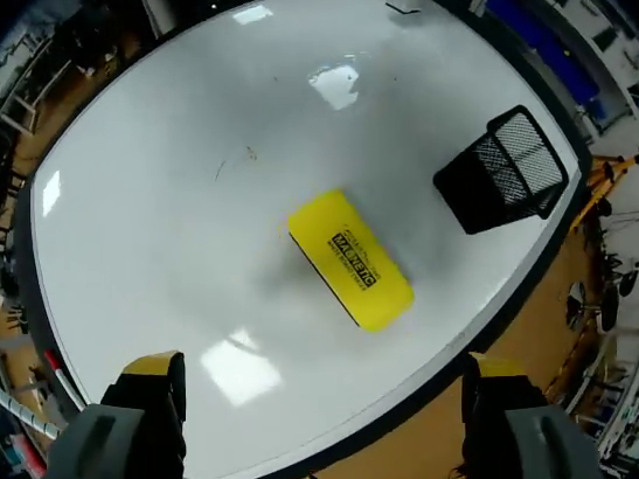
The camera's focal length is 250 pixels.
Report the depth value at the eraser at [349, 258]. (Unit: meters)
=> 0.178
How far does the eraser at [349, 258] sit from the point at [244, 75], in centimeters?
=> 24.3
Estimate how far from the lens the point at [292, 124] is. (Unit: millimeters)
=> 224
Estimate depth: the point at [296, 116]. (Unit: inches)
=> 8.9
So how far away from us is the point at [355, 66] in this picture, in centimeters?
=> 24.2
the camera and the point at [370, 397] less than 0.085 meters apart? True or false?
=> False
